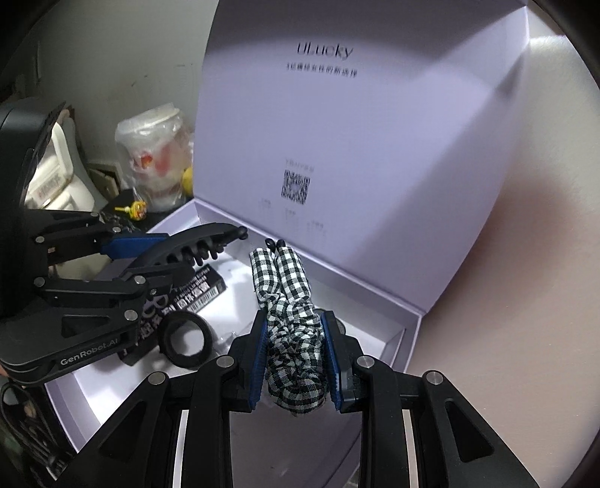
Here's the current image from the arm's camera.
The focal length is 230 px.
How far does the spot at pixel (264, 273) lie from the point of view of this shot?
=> 12.2 cm
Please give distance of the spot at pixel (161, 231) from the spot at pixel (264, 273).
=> 12.6 cm
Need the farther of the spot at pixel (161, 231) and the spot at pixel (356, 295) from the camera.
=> the spot at pixel (161, 231)
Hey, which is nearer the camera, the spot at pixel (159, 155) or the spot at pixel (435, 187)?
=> the spot at pixel (435, 187)
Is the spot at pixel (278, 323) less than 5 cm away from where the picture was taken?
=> no
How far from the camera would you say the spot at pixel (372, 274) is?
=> 14.1 cm
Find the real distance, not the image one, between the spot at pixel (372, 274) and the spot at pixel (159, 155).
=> 26.3 cm
